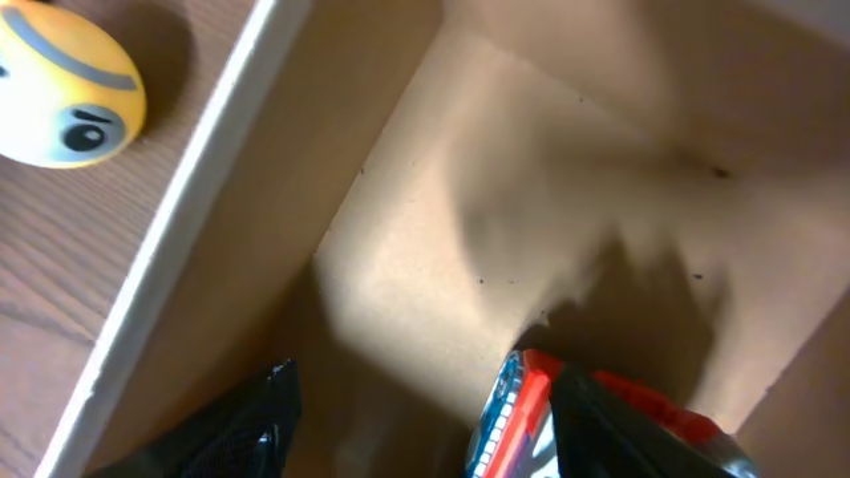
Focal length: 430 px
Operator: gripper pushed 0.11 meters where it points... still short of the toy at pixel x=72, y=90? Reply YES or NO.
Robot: NO
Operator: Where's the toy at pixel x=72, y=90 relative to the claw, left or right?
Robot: Left
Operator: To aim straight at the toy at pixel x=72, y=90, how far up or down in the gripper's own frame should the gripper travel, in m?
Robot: Up by 0.056 meters
